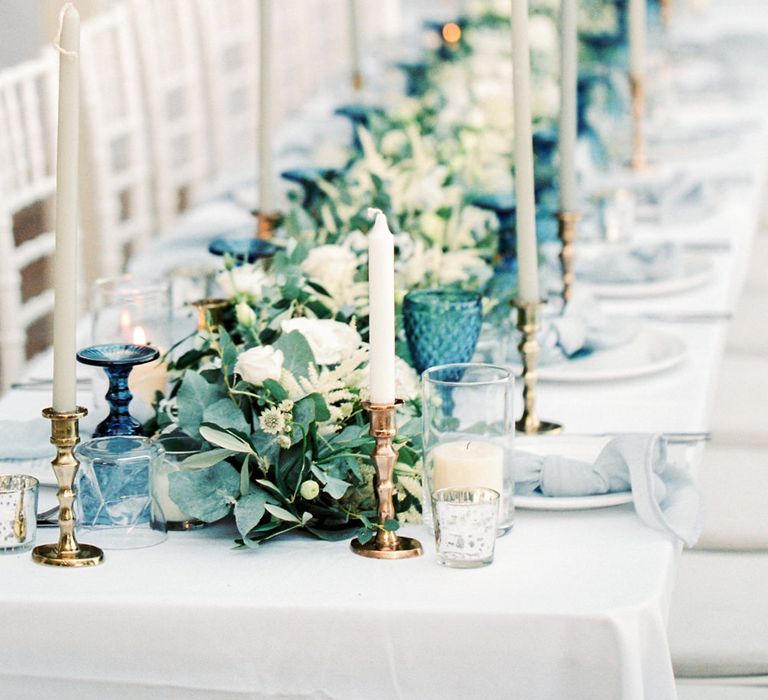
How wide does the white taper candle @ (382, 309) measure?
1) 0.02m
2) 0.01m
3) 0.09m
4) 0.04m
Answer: 1)
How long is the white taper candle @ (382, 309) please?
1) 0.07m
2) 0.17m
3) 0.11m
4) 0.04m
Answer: 2)
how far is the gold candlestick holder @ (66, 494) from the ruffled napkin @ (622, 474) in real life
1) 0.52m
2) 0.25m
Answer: 1)
